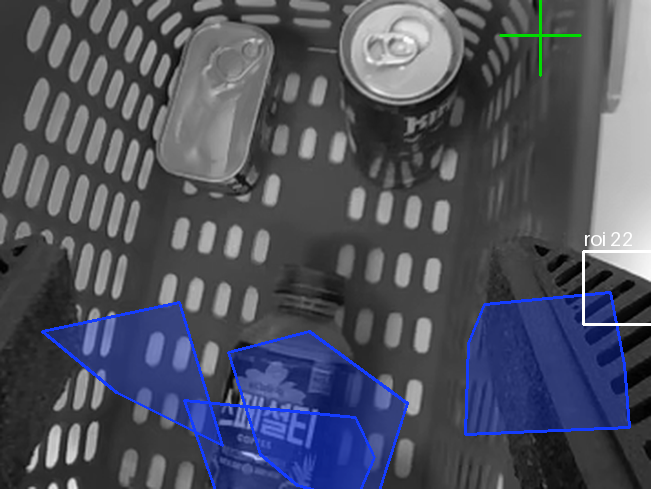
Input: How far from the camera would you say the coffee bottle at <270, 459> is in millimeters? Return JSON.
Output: {"result_mm": 369}
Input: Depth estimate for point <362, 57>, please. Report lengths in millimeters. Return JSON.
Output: {"result_mm": 312}
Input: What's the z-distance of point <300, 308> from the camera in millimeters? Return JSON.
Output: {"result_mm": 394}
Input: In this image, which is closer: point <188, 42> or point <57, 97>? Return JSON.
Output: {"result": "point <57, 97>"}
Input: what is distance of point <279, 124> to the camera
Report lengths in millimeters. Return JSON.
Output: {"result_mm": 471}
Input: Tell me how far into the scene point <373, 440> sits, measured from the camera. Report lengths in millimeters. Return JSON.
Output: {"result_mm": 433}
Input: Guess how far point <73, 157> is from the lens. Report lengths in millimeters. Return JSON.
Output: {"result_mm": 371}
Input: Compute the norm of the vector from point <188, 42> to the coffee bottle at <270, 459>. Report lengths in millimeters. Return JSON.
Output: {"result_mm": 251}
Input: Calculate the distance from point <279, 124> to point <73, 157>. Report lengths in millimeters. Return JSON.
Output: {"result_mm": 146}
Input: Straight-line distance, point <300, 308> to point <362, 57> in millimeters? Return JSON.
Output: {"result_mm": 147}
